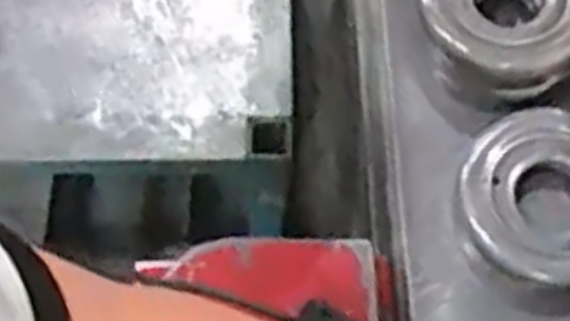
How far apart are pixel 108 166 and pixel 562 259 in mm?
550

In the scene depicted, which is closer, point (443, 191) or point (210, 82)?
point (443, 191)

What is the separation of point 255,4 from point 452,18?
482 mm

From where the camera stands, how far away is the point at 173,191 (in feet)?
3.49

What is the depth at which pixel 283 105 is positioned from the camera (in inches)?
40.82

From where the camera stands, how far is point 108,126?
1.02 meters

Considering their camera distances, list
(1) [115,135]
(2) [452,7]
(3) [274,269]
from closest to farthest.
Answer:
(3) [274,269], (2) [452,7], (1) [115,135]

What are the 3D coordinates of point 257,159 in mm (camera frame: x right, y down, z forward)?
(-28, -1, 1051)

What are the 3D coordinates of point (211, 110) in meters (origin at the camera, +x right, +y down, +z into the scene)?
(-0.071, -0.048, 1.027)

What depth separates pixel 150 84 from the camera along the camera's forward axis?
1034 mm

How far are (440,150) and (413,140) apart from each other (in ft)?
0.05

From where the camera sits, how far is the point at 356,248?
22.46 inches

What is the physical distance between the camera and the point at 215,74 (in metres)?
1.04

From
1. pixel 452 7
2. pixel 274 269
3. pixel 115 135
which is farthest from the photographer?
pixel 115 135

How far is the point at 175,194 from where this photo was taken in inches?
42.05

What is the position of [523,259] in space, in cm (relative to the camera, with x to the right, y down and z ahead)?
(12.9, 5.3, 59.2)

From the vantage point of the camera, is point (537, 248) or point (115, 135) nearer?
point (537, 248)

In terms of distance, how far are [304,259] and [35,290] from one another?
0.28 m

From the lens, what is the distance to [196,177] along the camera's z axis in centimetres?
106.0

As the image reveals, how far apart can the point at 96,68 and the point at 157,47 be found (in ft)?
0.22

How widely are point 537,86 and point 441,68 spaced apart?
0.06 m

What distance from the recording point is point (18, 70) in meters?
1.06

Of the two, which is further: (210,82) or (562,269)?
(210,82)
